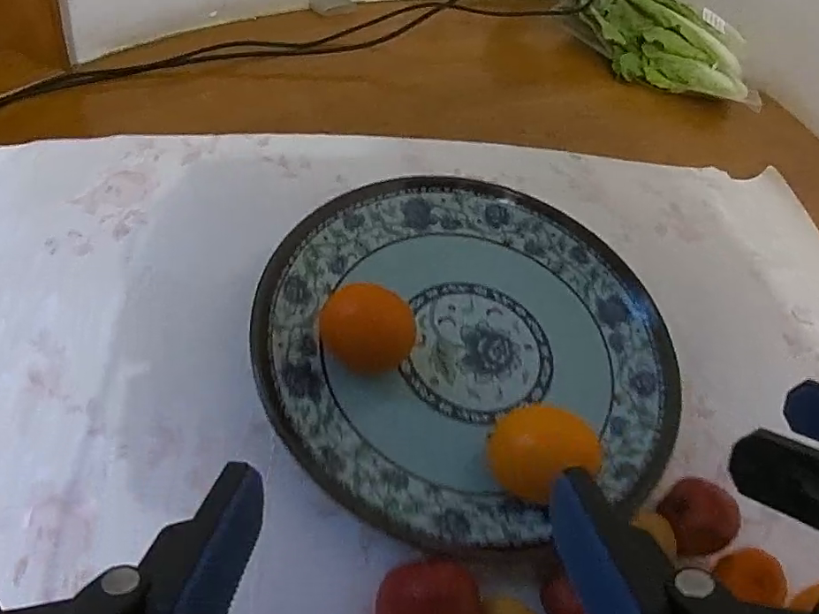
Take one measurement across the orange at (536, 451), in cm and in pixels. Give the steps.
Actual span ≈ 3.7 cm
Edge pixels: (494, 476), (587, 423)
Apparent span = √((587 − 494)² + (476 − 423)²) = 107 px
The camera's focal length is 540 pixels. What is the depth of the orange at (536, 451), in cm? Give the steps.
Distance = focal length × actual span / apparent span = 540 × 3.7 / 107 = 18.7 cm
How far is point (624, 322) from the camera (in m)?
0.23
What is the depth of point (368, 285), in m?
0.19
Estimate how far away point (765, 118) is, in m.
0.49
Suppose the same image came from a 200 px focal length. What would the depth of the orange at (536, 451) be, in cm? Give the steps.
Distance = focal length × actual span / apparent span = 200 × 3.7 / 107 = 6.9 cm
